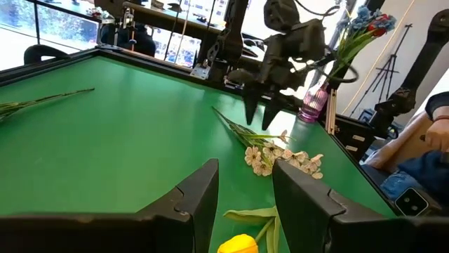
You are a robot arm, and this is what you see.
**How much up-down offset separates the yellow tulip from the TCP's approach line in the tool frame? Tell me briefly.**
13 centimetres down.

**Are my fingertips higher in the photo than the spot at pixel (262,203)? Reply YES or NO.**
YES.

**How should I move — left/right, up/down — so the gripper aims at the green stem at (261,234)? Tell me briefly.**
3 centimetres to the right and 16 centimetres down.

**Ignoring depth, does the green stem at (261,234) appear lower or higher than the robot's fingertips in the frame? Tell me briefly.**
The green stem at (261,234) is lower in the frame.

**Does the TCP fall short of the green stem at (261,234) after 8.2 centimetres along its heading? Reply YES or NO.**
YES

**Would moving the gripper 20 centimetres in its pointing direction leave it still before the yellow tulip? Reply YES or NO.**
NO

